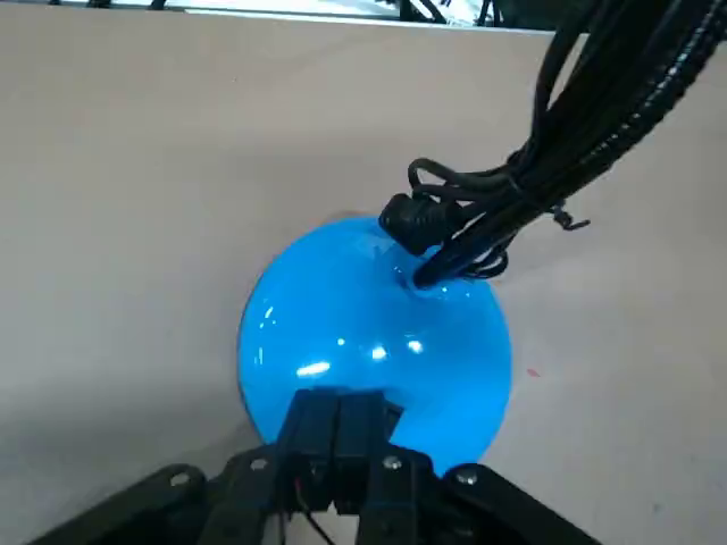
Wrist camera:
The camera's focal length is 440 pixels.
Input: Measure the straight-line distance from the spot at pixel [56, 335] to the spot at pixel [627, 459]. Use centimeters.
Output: approximately 30.1 cm
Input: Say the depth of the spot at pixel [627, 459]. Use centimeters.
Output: approximately 24.9 cm
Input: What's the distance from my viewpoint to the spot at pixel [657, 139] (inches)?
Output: approximately 13.1 in
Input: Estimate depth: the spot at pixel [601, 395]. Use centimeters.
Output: approximately 25.6 cm
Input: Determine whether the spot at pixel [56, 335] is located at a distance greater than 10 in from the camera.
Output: no
